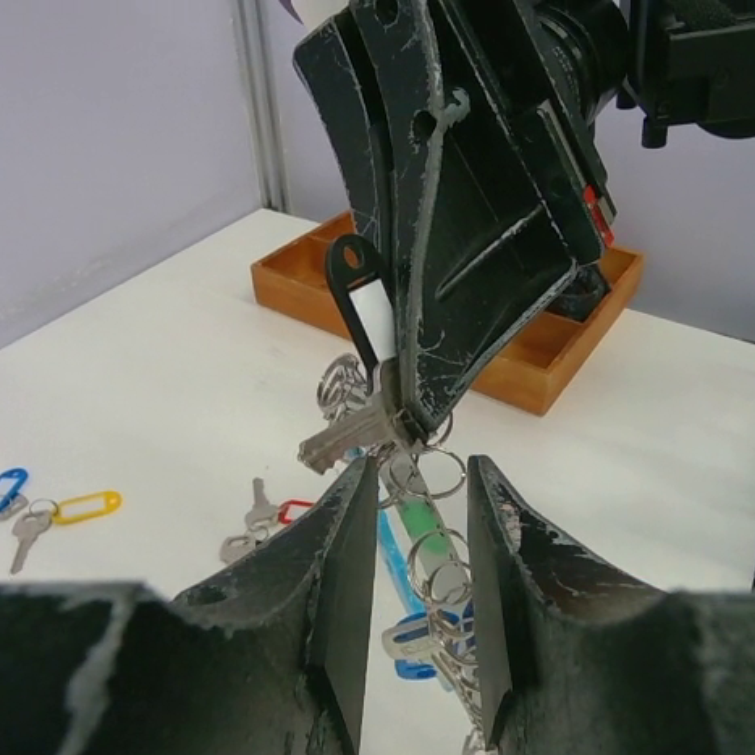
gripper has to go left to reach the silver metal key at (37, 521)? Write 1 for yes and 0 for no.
1

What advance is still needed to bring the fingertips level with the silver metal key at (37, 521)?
About 14.0 cm.

